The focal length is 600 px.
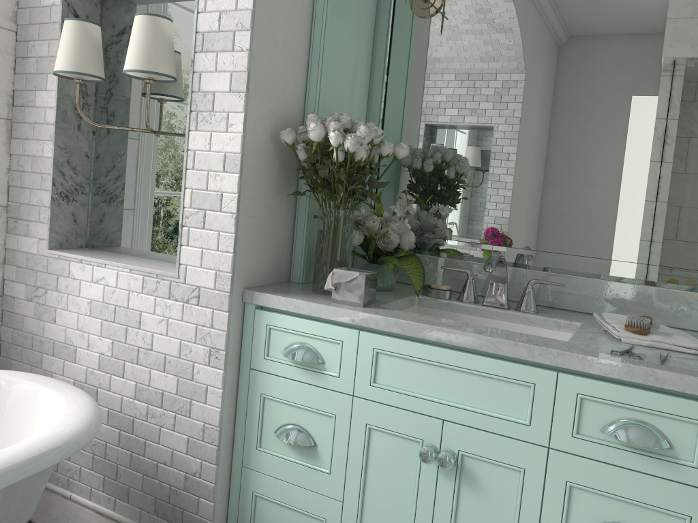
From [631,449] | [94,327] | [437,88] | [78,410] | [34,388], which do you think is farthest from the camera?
[437,88]

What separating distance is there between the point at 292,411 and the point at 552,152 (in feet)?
4.46

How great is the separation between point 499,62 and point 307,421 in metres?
1.55

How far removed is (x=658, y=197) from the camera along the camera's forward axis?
214cm

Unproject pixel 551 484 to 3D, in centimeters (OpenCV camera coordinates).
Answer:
(55, 67, 164)

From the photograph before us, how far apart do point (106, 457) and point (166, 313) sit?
66 cm

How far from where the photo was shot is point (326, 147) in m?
2.08

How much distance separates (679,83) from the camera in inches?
82.9

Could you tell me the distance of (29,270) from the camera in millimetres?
2509

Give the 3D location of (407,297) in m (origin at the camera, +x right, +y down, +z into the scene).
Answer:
(0.22, 0.23, 2.25)

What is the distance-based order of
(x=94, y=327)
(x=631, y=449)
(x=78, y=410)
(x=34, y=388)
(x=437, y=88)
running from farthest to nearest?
(x=437, y=88) → (x=94, y=327) → (x=34, y=388) → (x=78, y=410) → (x=631, y=449)

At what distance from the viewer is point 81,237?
2.58 metres

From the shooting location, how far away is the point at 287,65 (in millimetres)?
2177

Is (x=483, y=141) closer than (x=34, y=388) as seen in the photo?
No

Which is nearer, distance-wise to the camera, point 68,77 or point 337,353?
point 337,353

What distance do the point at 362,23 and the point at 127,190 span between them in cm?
120

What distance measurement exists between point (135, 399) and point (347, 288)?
0.94 meters

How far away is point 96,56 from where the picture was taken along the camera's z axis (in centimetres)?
226

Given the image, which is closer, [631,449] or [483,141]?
[631,449]

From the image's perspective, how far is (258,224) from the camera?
2128 mm

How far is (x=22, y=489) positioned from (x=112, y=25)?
1.80 m

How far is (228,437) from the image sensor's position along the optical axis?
2116 millimetres

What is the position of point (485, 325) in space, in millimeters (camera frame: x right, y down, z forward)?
(498, 325, 2202)
